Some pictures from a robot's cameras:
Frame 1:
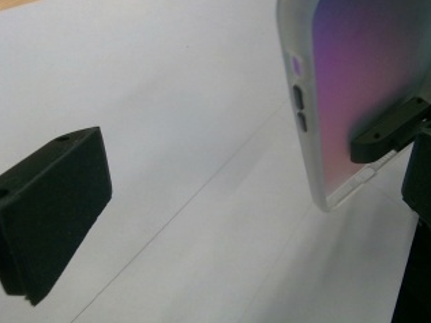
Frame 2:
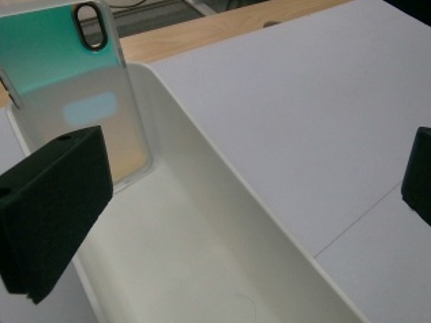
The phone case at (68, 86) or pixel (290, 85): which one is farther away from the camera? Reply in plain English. The more distant is pixel (290, 85).
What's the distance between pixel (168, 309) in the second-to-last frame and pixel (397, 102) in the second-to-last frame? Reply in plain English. ~0.200 meters
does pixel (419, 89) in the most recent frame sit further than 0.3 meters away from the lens yes
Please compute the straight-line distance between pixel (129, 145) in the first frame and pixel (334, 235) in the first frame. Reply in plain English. approx 0.215 meters
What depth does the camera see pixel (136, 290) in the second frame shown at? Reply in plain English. About 0.217 meters from the camera.
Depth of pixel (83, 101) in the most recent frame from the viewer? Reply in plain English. Maybe 0.226 meters.
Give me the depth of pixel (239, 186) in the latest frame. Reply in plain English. The depth is 0.174 meters.
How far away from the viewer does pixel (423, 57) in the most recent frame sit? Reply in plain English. It's 0.452 meters away.
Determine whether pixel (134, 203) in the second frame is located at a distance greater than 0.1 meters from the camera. yes
